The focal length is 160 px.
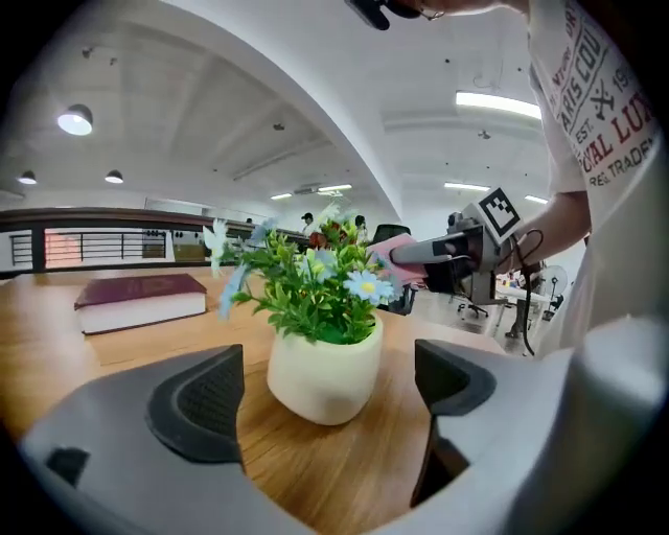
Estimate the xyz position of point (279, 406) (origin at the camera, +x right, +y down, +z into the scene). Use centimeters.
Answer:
(-4.7, 12.8, 11.3)

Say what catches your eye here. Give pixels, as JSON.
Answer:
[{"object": "cream pot", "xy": [321, 372]}]

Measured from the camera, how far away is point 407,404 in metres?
0.127

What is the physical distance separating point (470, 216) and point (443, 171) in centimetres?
475.5

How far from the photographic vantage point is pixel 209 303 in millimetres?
292

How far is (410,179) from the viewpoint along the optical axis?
400.2 cm

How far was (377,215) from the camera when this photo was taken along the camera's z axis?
512.3 cm

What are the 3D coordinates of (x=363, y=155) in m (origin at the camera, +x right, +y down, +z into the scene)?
(0.424, -1.490, 1.799)

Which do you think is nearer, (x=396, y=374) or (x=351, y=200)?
(x=396, y=374)

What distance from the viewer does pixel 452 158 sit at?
8.708 ft

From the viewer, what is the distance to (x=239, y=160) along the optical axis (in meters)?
3.940

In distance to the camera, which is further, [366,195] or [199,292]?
[366,195]

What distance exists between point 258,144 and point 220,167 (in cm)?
221.3

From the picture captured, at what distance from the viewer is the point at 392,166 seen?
3.191 metres

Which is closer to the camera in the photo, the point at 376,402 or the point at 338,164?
the point at 376,402

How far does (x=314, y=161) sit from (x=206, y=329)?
4.854 meters

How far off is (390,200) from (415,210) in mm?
1936

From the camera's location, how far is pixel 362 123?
1700mm
